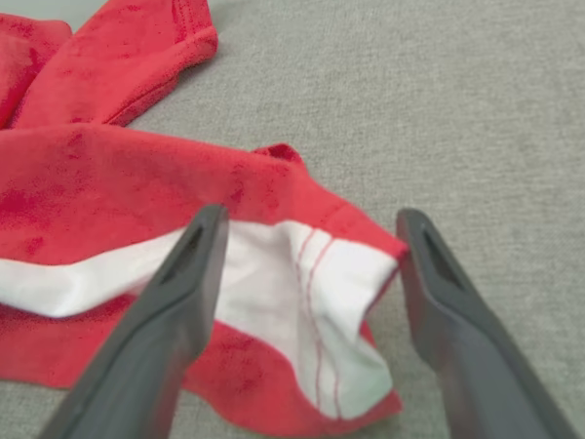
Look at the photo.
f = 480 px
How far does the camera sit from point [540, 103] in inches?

~6.5 inches

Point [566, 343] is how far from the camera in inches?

~4.5 inches

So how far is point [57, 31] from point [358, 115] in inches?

~7.8 inches

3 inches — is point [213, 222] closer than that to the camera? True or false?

False

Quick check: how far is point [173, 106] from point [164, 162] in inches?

~4.1 inches

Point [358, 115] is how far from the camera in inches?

~7.5 inches

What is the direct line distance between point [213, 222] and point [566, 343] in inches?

~3.6 inches

